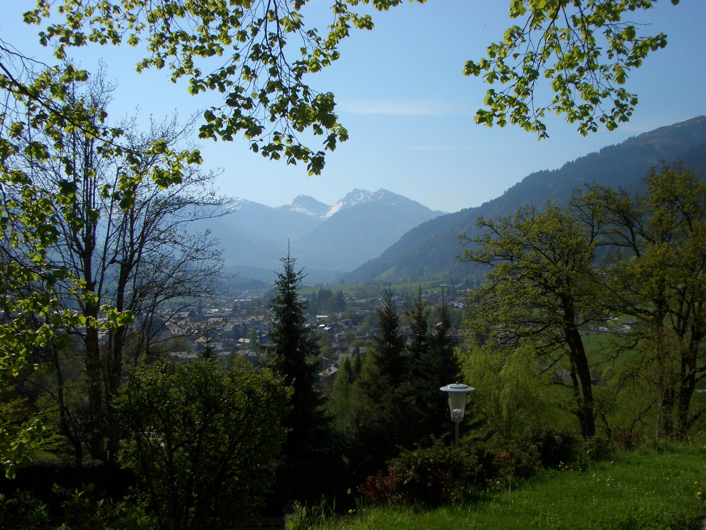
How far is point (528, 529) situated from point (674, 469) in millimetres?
3363

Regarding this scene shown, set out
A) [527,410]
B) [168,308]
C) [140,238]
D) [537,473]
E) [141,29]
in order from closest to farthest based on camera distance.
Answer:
[141,29], [537,473], [140,238], [168,308], [527,410]

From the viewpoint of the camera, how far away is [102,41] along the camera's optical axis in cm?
589

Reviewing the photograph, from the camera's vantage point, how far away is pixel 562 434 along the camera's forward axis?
314 inches

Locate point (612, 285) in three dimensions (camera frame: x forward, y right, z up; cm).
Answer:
(1536, 890, -70)

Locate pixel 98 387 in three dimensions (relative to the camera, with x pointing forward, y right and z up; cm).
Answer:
(1157, -652, -313)

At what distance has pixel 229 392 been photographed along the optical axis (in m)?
5.86

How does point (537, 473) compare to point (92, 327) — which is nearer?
point (92, 327)

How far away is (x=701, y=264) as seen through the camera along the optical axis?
583 inches

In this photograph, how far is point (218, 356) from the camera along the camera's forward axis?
7790 mm

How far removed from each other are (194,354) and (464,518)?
16819mm

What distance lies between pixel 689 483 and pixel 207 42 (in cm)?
817

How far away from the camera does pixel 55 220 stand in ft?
15.2

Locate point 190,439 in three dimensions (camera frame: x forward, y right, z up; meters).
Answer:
(5.65, -2.03, -2.18)

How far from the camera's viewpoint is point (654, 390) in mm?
15899

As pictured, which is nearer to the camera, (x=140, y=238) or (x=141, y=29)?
(x=141, y=29)

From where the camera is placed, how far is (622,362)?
17185 millimetres

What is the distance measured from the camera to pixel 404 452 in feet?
22.6

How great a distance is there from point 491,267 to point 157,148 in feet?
47.6

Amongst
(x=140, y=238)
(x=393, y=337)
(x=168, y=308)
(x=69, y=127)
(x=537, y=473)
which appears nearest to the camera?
(x=69, y=127)

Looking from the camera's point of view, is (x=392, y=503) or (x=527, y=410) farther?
(x=527, y=410)

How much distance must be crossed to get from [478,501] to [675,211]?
597 inches

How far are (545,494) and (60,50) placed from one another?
8.48 m
